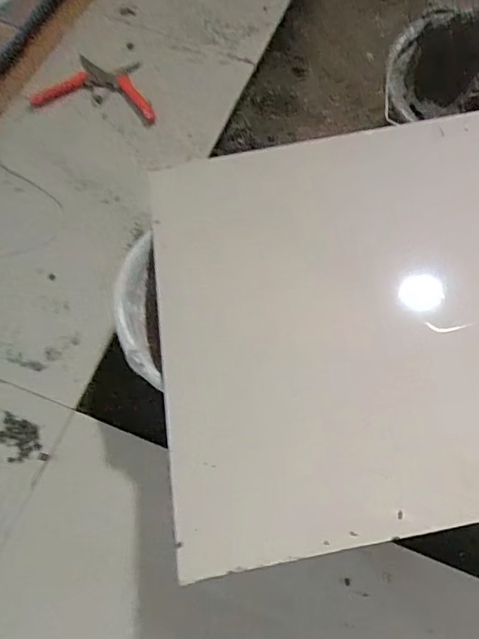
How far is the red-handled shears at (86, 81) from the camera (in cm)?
77.3
